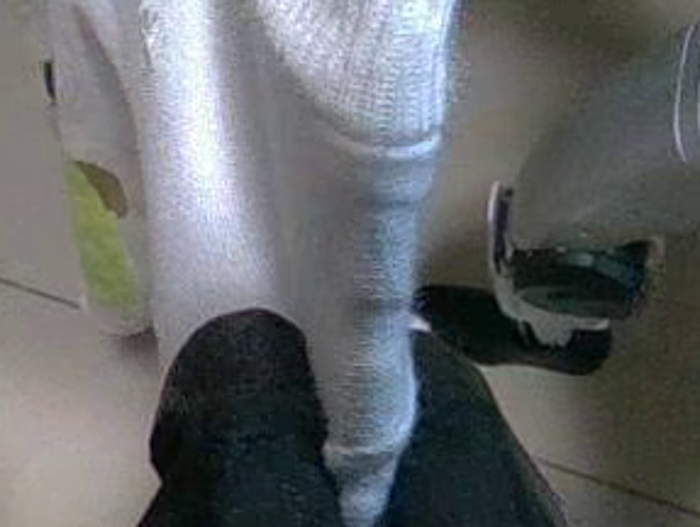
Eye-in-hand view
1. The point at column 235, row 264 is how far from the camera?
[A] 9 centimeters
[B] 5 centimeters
A
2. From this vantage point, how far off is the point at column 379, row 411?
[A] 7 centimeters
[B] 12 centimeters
A
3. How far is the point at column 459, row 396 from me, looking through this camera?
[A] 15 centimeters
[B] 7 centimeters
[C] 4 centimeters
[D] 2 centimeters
B
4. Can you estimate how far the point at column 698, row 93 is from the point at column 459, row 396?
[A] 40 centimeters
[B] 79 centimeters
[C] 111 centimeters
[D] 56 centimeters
A
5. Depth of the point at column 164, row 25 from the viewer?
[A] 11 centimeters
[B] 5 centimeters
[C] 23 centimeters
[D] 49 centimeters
A
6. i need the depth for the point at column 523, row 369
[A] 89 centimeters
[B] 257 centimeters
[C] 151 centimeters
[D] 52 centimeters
A
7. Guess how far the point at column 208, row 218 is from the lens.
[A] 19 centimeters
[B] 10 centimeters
B
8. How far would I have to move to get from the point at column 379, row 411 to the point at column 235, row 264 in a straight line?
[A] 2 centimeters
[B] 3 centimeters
B
